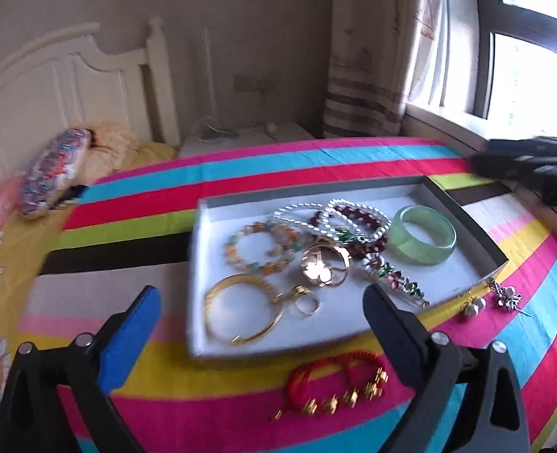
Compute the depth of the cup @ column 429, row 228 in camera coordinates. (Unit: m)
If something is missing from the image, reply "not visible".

not visible

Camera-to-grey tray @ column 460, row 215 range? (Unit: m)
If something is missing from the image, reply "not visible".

0.234

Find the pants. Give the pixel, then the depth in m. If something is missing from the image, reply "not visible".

not visible

